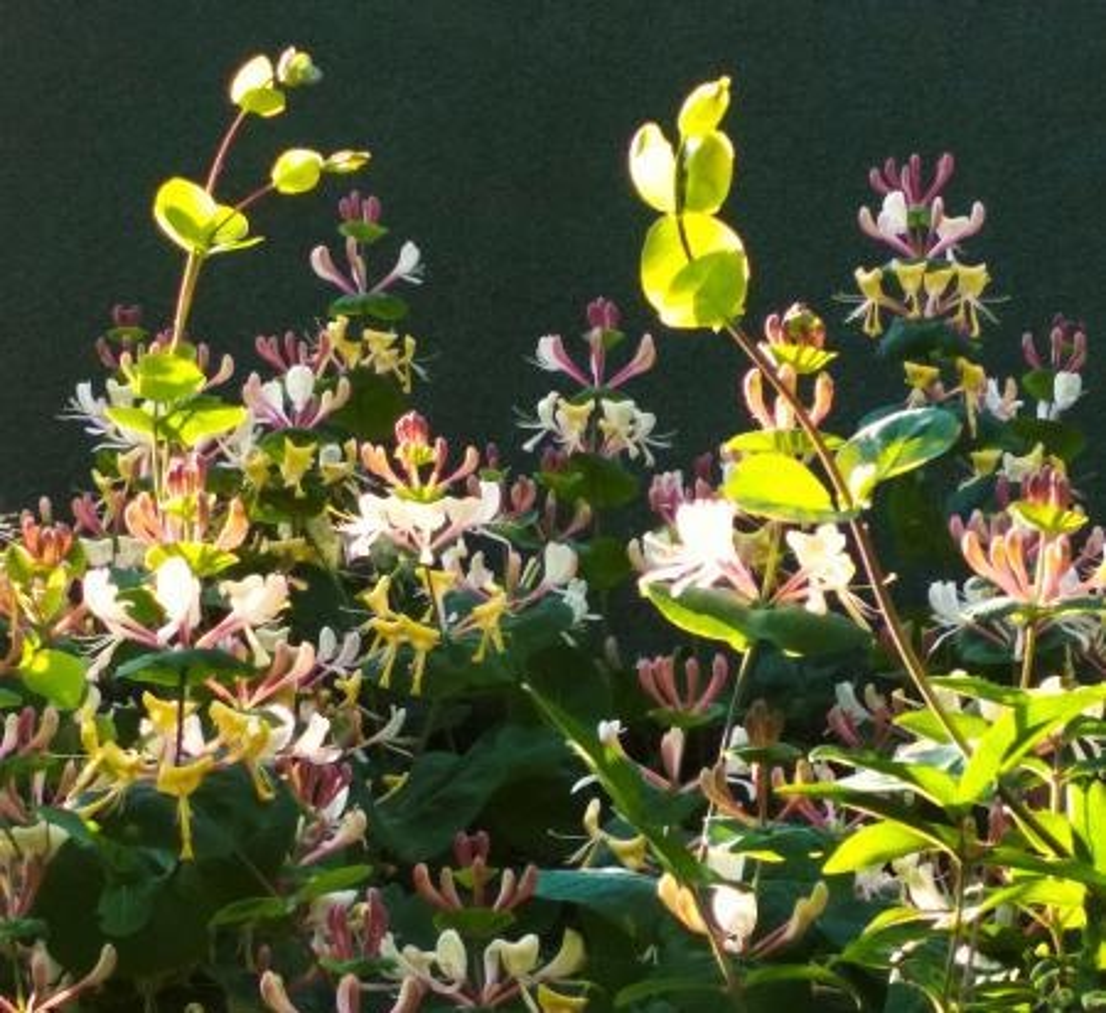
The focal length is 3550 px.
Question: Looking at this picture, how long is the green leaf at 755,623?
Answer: 75 mm

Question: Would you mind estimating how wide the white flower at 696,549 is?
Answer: 32 mm

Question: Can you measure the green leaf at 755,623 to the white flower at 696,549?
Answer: 55 mm

